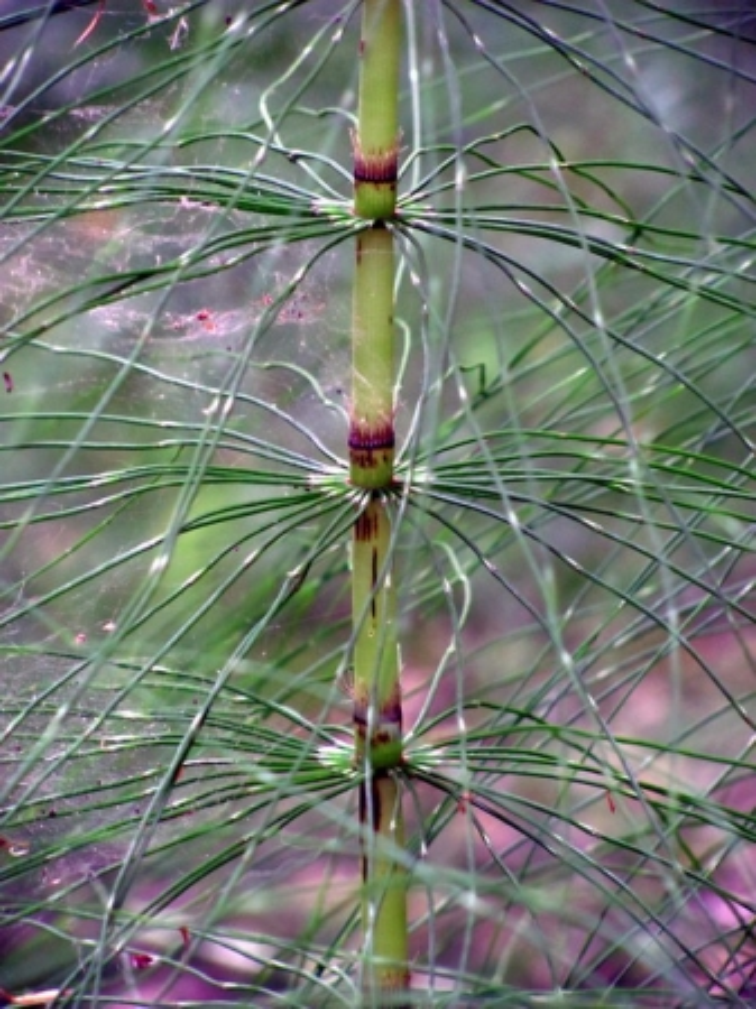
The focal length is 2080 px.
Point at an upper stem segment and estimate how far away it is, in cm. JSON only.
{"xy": [373, 362], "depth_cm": 34.0}
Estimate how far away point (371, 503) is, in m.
0.346
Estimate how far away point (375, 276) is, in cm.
33.7
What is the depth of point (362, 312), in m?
0.339
